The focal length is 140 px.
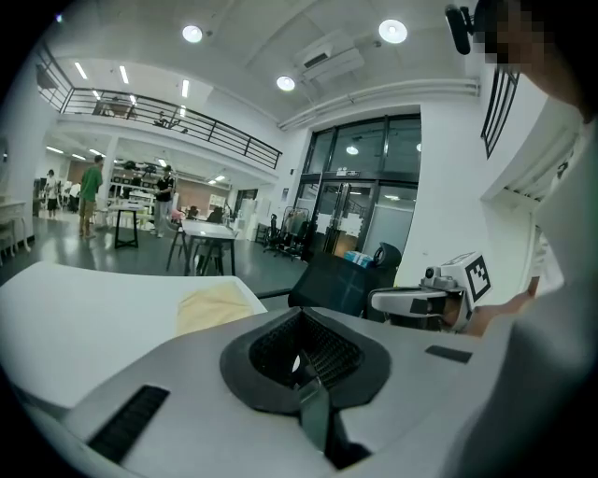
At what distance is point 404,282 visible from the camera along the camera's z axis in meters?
2.174

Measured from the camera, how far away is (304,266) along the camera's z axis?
3782 millimetres

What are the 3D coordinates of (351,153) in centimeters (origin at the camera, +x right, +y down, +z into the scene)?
(148.3, -241.9, 357.3)

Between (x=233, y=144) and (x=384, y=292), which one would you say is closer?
(x=384, y=292)

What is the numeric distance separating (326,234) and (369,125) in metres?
3.452

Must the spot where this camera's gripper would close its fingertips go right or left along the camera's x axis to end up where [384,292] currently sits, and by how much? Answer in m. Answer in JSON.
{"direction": "right", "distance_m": 0.109}

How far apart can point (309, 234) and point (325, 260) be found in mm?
3228

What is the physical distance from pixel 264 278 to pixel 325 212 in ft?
8.094

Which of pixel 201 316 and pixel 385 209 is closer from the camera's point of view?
pixel 201 316

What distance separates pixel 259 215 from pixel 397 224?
173.90 inches

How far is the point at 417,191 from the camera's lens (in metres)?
2.374

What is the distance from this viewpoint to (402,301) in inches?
5.90

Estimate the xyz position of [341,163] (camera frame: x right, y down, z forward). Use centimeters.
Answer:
(121.7, -217.4, 378.8)

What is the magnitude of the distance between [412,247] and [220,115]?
6457 mm

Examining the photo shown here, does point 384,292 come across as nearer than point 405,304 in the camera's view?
No

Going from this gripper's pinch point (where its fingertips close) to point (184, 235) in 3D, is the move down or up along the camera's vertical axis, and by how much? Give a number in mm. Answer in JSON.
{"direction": "up", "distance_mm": 80}

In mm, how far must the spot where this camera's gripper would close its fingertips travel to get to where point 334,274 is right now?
837

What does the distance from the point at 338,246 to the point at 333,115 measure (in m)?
4.061

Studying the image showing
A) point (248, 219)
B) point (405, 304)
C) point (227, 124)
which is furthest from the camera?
point (248, 219)

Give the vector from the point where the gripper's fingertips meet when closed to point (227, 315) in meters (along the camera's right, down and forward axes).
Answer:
(-0.255, 0.211, 0.305)

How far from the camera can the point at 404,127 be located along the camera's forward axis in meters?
2.515

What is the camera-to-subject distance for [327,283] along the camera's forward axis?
0.891 meters

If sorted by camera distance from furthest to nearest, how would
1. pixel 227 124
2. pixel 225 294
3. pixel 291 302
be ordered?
pixel 227 124
pixel 291 302
pixel 225 294

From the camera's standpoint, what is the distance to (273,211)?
16.887ft

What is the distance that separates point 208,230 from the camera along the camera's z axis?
70.28 inches

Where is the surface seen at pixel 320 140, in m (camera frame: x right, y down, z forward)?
(0.718, -3.504, 4.473)

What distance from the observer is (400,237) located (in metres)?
2.586
